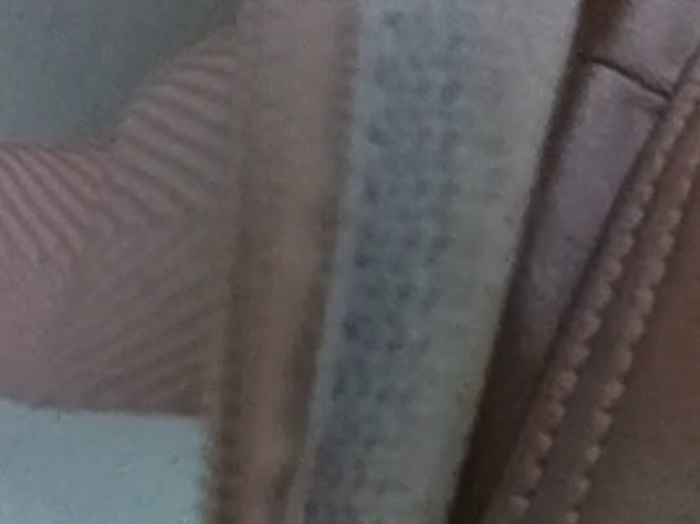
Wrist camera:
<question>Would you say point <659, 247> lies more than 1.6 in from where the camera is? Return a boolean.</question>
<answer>True</answer>
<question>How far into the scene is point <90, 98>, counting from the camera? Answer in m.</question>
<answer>0.109 m</answer>
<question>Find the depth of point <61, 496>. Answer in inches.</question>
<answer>4.8 in</answer>
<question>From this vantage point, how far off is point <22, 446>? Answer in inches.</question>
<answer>4.5 in</answer>
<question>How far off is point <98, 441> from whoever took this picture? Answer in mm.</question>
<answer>124 mm</answer>
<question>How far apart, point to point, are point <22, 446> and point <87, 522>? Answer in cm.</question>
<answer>1.9 cm</answer>
